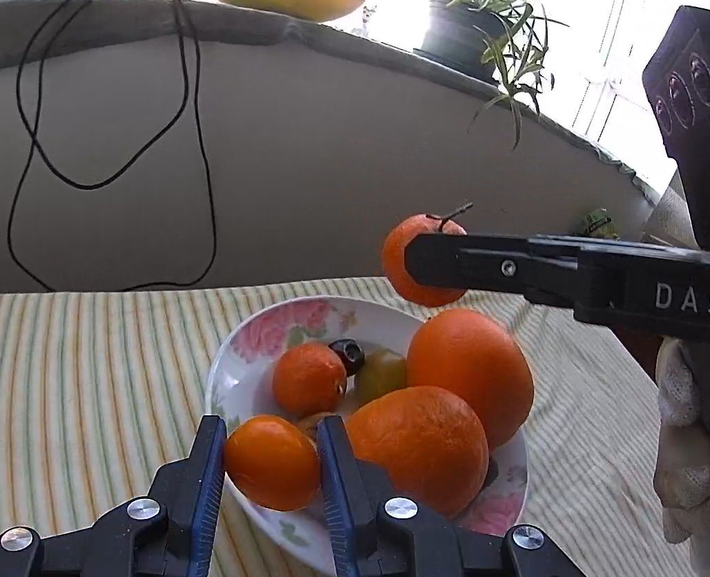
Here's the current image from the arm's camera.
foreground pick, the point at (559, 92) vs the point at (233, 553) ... The point at (233, 553).
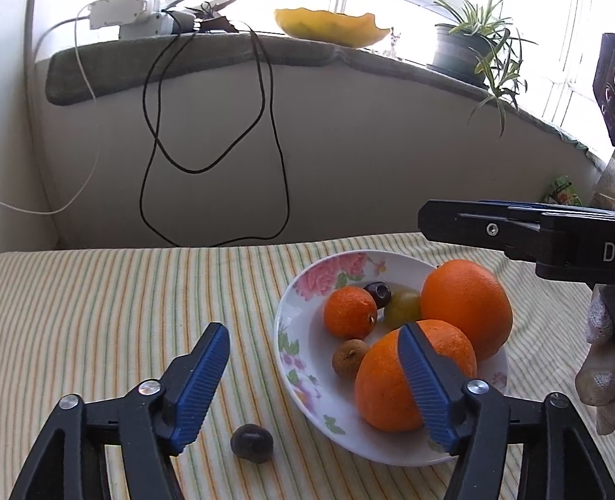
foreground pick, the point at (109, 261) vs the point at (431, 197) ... The point at (109, 261).
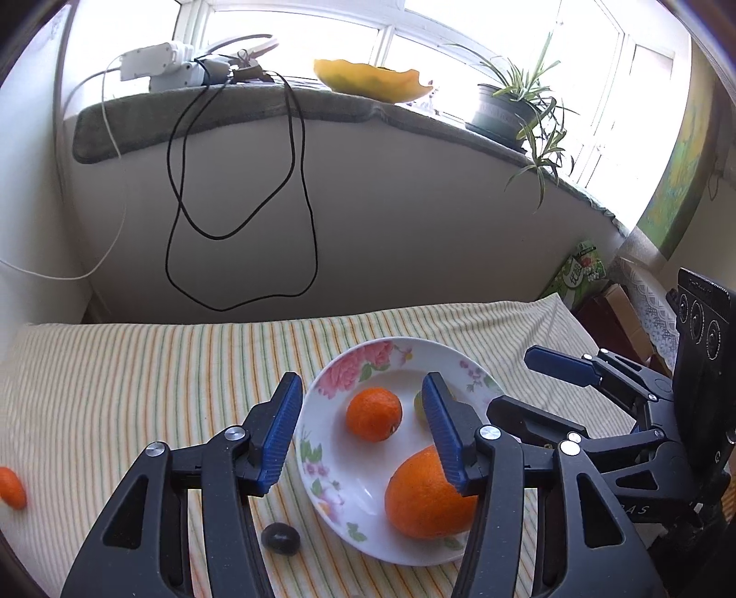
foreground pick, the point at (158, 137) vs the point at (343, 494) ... The point at (343, 494).
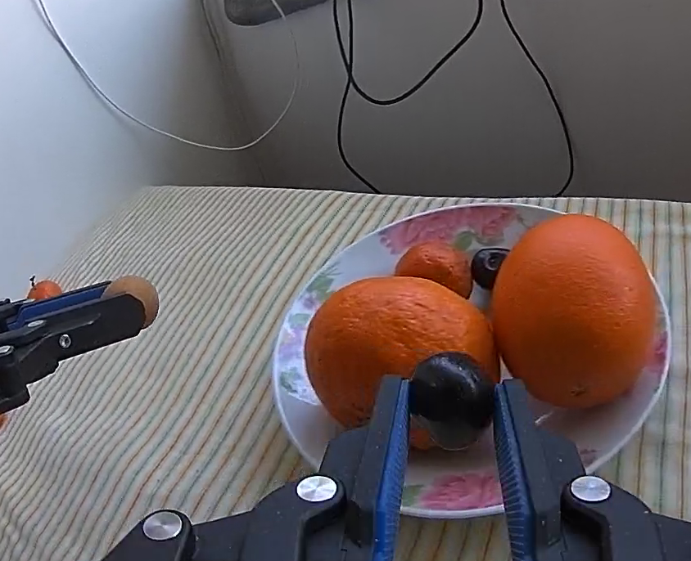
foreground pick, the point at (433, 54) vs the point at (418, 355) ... The point at (418, 355).
